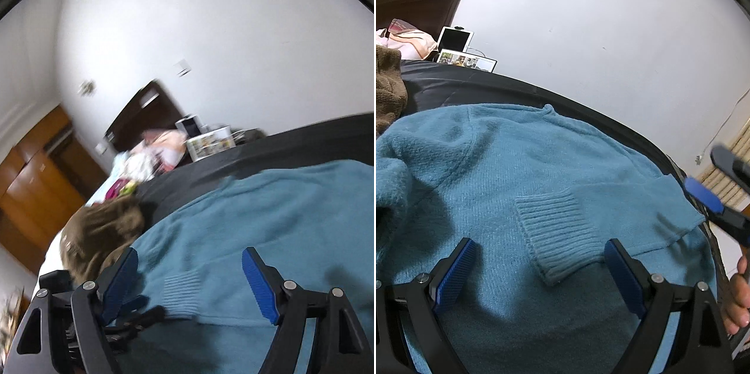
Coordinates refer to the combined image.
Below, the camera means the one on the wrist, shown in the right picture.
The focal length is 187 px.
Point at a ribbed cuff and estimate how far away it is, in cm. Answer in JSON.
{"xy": [557, 231], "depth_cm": 15.9}
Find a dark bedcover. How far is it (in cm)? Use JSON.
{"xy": [459, 80], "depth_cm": 29.1}
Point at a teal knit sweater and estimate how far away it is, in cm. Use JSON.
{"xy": [513, 167], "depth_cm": 18.4}
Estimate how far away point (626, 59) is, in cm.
71.8
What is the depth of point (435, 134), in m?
0.153
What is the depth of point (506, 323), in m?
0.098
